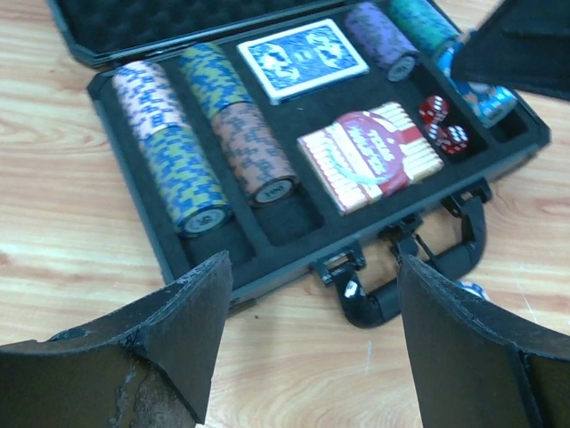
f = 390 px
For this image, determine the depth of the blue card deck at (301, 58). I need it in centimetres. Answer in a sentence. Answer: It's about 31.9 cm away.
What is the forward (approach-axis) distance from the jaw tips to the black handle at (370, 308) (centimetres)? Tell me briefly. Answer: Around 4.0 cm to go.
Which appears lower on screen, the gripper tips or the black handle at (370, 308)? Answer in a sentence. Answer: In the photo, the black handle at (370, 308) appears lower than the gripper tips.
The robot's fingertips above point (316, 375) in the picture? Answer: Yes.
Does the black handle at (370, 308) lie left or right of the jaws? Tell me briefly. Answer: Easy: right.
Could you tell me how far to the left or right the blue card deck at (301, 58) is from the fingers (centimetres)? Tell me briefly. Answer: Probably 1.3 cm left.
